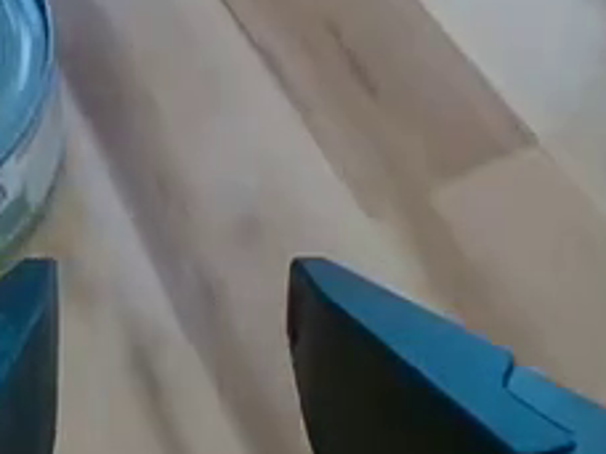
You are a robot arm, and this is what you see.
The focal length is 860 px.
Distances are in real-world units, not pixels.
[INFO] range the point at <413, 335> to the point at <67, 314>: 9.4 cm
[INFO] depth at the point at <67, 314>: 16.4 cm
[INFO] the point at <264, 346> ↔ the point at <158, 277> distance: 2.4 cm
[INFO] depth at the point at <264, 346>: 16.7 cm
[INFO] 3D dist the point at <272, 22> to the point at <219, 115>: 3.1 cm
